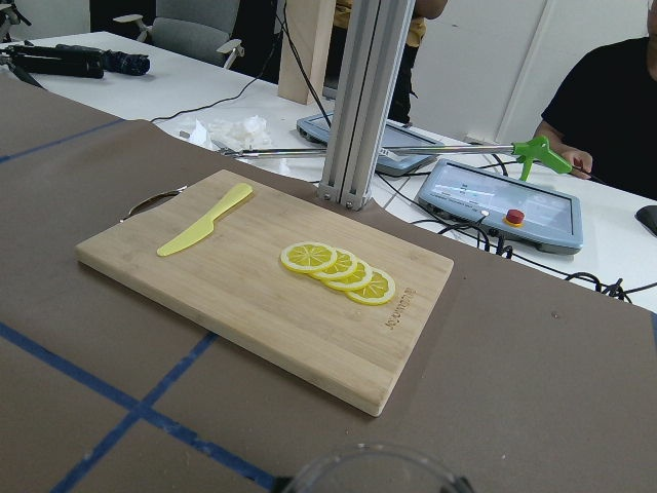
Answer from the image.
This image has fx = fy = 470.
Pixel (270,283) and pixel (189,127) differ in depth, and the closer of them is pixel (270,283).
Of pixel (273,417) and pixel (522,165), the lower depth value goes to pixel (273,417).
Between pixel (563,180) and pixel (217,380), the one lying at greater depth is pixel (563,180).
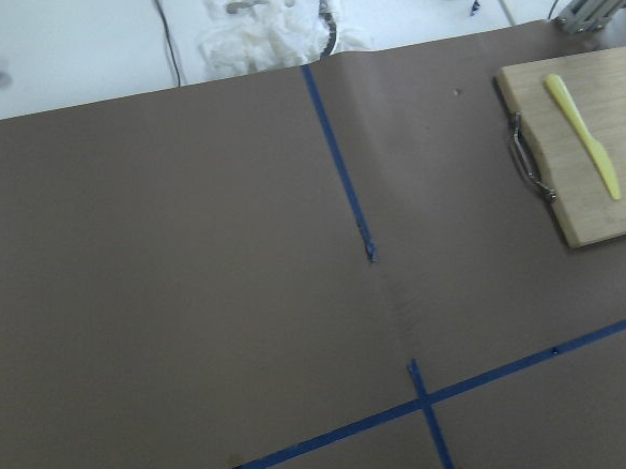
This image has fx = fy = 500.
Pixel (532,9) and pixel (193,328) differ in depth, and the closer of them is pixel (193,328).
Of pixel (475,96) and pixel (334,453), the lower depth value goes to pixel (334,453).
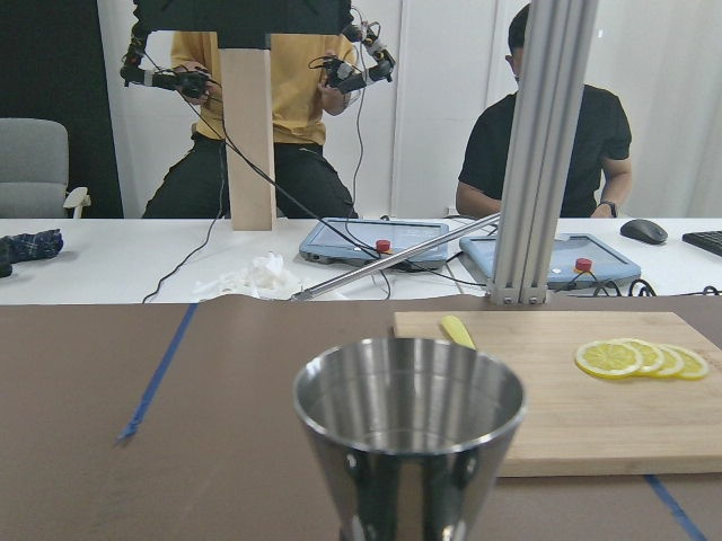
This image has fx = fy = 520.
Pixel (690,344) and pixel (401,242) differ in depth, and the closer of them is pixel (690,344).
Of pixel (234,227) and pixel (114,472), the lower depth value goes to pixel (114,472).
